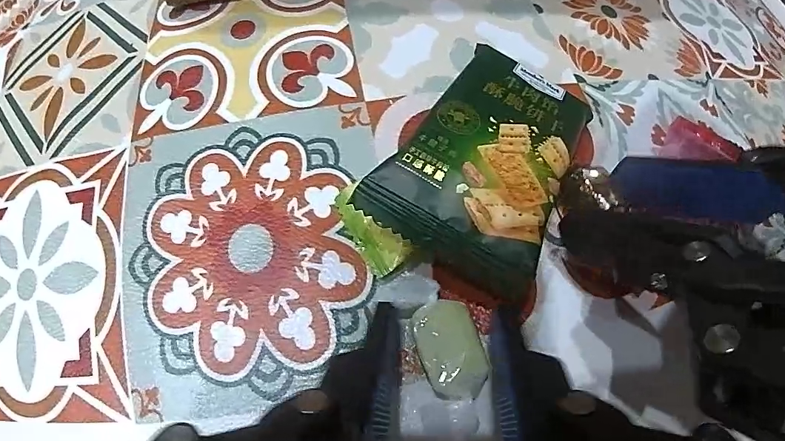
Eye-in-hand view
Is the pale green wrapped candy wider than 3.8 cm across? no
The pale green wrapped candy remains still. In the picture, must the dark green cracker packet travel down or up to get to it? down
